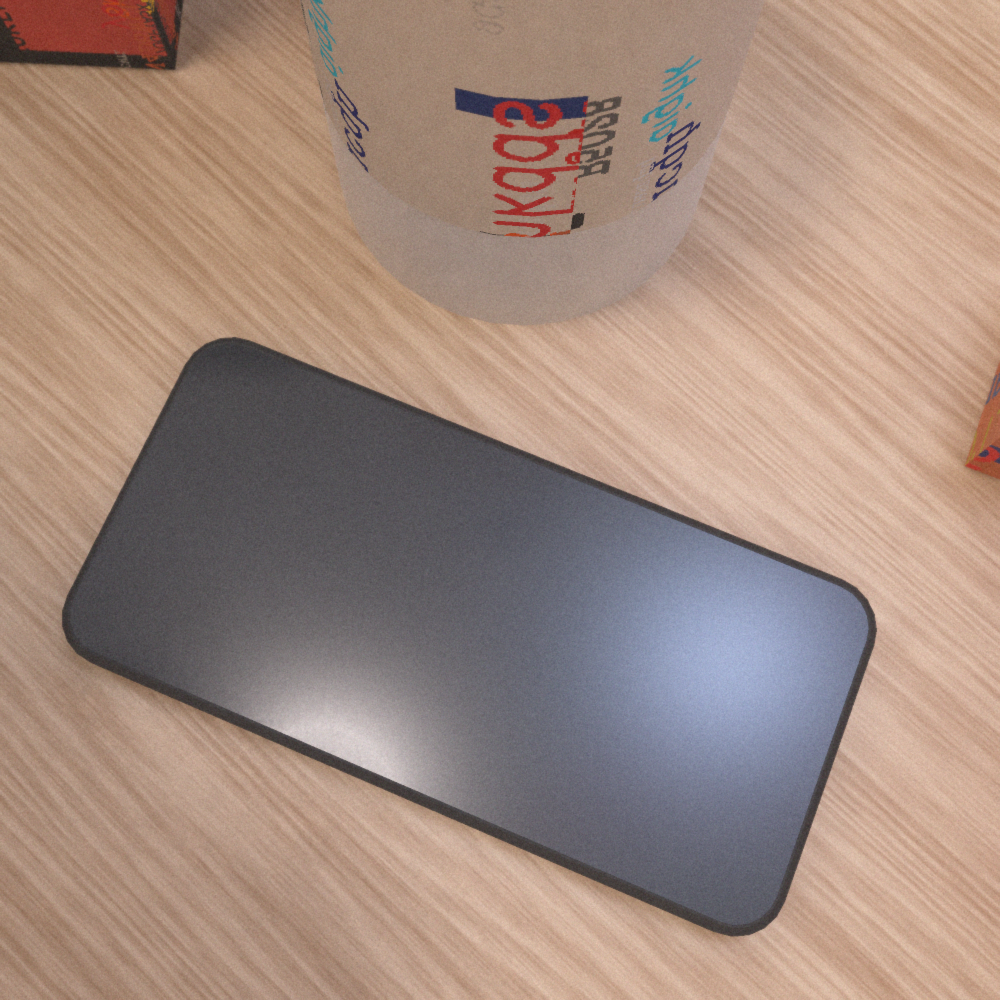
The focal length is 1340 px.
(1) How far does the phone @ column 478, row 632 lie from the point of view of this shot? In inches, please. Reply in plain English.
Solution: The phone @ column 478, row 632 lies at roughly 9.6 in from the camera.
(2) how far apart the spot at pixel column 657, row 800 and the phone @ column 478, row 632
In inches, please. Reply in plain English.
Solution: The Euclidean distance from the spot at pixel column 657, row 800 to the phone @ column 478, row 632 measures 1.7 in.
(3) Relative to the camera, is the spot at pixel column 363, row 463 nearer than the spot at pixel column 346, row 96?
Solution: no
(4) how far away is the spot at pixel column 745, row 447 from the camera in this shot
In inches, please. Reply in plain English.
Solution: The z-distance from the camera to the spot at pixel column 745, row 447 is 10.3 in.
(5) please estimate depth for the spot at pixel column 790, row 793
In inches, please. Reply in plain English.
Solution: Relative to the camera, the spot at pixel column 790, row 793 sits at a depth of 9.4 in.
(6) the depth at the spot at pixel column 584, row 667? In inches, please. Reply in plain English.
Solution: Relative to the camera, the spot at pixel column 584, row 667 sits at a depth of 9.6 in.
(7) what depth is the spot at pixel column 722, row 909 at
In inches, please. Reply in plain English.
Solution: In this image, the depth of the spot at pixel column 722, row 909 is roughly 9.2 in.
